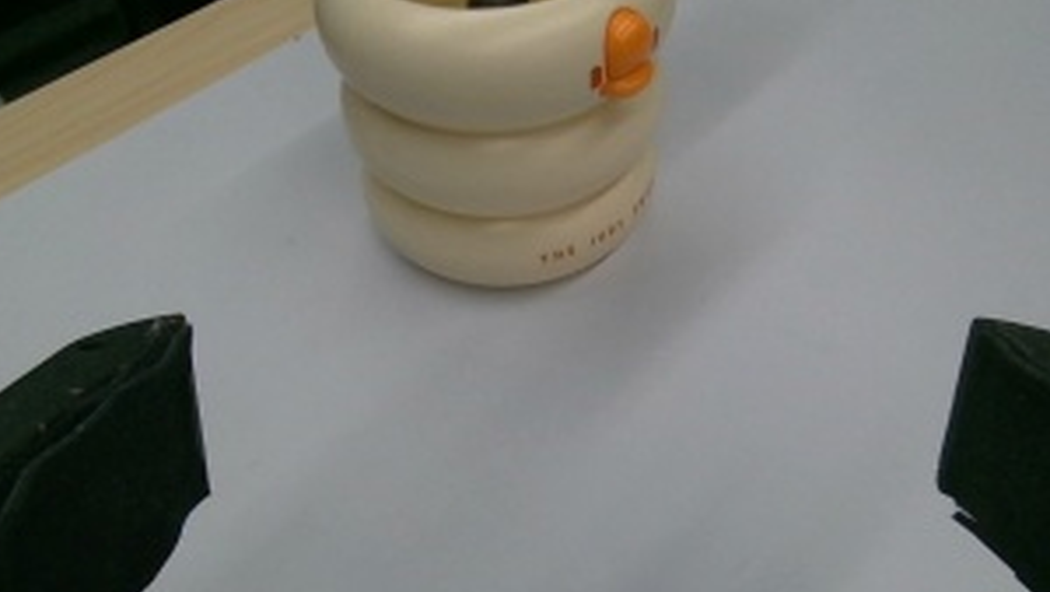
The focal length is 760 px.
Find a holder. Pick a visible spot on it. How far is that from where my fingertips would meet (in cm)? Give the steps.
Where the fingertips would meet: pixel (586, 353), depth ~ 11.2 cm
Holder: pixel (498, 92), depth ~ 19.2 cm
Ahead = object depth - fingertip depth = 19.2 - 11.2 = 8.0 cm
Right of the fingertips ~ -1.5 cm
Down from the fingertips ~ -6.4 cm
Distance = sqrt(ahead**2 + right**2 + down**2) = sqrt(8.0**2 + (-1.5)**2 + (-6.4)**2) = 10.4 cm
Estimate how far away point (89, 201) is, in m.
0.299
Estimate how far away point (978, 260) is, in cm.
25.7
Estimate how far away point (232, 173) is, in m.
0.304
